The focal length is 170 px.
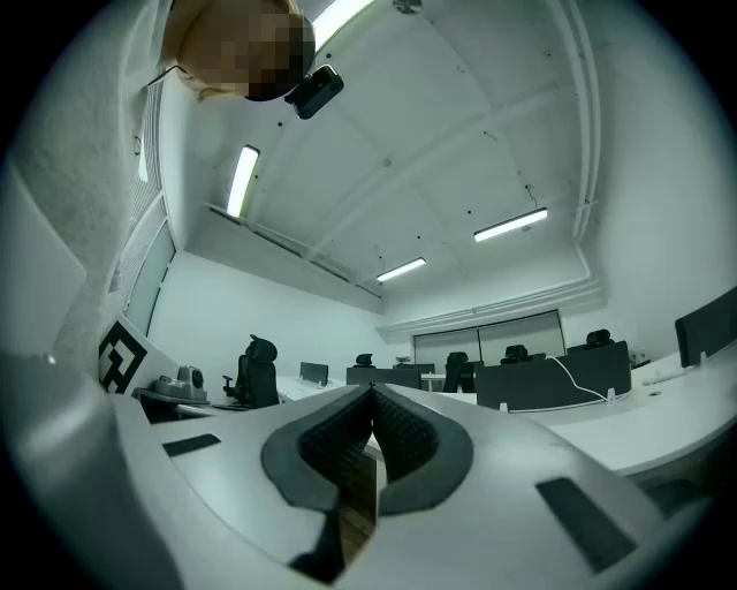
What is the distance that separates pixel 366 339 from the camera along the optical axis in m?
4.510

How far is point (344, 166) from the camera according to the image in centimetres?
209.3

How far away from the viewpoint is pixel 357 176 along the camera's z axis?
2.244 m

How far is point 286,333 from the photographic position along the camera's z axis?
3129mm

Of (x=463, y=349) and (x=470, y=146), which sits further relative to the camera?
(x=463, y=349)

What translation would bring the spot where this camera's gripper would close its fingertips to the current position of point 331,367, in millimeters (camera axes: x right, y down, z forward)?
(-866, 1441, 3444)

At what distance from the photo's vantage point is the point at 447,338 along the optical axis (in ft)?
13.347

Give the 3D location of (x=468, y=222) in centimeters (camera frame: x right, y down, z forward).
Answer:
(178.4, -138.4, 283.2)

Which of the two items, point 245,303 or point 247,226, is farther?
point 247,226

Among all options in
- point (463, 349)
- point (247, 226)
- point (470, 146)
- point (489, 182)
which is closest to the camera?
point (470, 146)

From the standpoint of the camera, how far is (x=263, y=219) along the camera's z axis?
9.706 ft

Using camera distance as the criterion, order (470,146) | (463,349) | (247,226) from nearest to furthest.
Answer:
(470,146), (247,226), (463,349)

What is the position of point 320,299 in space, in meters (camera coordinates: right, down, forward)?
(-1.183, 0.031, 3.947)

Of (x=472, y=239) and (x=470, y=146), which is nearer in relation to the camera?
(x=470, y=146)

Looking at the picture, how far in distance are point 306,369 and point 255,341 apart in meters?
1.480

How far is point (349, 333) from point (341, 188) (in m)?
3.124

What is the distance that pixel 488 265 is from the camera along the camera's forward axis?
3.427 meters

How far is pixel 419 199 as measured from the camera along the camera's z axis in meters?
2.530

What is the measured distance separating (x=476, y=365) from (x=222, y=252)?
17.443ft

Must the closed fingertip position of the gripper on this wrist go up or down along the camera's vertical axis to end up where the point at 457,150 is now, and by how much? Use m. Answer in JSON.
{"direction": "up", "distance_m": 1.958}

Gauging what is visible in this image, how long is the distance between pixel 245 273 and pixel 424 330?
167.93 inches

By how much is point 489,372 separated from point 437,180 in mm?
2563

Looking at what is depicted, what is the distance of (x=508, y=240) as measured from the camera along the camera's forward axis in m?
2.891

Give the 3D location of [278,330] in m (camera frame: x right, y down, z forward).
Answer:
(-1.770, 0.614, 3.034)

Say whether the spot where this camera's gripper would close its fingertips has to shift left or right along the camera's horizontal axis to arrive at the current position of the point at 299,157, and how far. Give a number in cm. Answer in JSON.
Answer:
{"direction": "left", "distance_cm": 98.0}

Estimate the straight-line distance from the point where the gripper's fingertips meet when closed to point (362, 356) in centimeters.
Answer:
262.1

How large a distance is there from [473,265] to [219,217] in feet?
18.511
